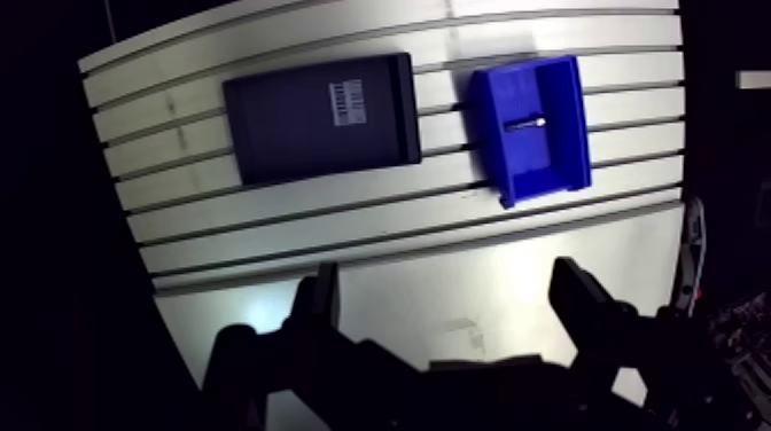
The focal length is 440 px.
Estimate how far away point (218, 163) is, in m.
0.519
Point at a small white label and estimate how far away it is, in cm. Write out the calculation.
Position in the image: (348, 95)
Edge pixels: (344, 80), (351, 124)
Apparent size = √((351 − 344)² + (124 − 80)²) = 45 px
Physical size ≈ 5.1 cm
Depth = focal length × physical size ÷ apparent size = 440 × 5.1 ÷ 45 = 49.9 cm
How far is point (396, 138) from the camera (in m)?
0.501
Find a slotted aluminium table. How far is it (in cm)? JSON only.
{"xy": [459, 275], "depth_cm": 57.0}
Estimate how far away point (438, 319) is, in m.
0.596
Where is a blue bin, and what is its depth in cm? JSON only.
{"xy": [540, 161], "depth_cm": 51.6}
